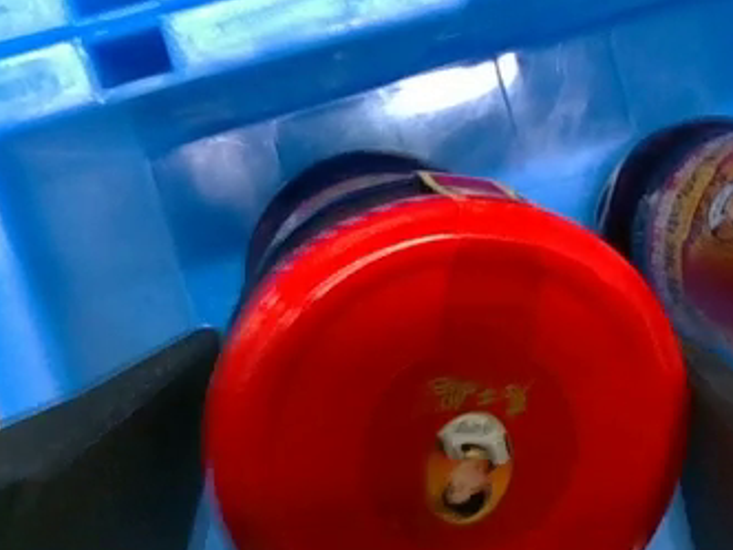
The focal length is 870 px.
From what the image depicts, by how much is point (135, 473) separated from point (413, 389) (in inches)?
1.23

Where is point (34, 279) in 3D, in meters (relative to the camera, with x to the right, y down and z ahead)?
(-0.050, 0.001, 0.139)

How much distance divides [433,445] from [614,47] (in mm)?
178

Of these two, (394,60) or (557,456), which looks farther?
(394,60)

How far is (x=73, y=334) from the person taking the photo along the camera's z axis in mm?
149

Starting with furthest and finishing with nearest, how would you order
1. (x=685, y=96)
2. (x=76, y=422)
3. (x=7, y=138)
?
(x=685, y=96), (x=7, y=138), (x=76, y=422)

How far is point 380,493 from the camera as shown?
0.10m

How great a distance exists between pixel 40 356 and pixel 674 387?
0.306 feet

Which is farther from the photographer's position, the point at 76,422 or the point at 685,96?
the point at 685,96

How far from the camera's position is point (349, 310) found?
98 mm

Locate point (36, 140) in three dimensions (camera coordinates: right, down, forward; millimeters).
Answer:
(-52, -21, 143)

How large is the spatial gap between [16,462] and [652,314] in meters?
0.07

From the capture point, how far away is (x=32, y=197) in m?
0.15

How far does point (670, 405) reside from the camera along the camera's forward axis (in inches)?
4.06

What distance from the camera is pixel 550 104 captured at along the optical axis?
245 mm

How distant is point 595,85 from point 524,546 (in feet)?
0.56

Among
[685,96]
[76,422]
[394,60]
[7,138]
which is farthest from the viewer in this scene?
[685,96]

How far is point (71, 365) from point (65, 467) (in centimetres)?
5.6

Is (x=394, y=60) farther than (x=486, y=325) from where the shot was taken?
Yes

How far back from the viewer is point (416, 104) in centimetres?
24.3

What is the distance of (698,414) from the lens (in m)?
0.10

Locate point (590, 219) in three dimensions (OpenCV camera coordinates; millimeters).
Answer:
(66, -16, 251)

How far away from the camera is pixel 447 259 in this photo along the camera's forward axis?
3.84 inches
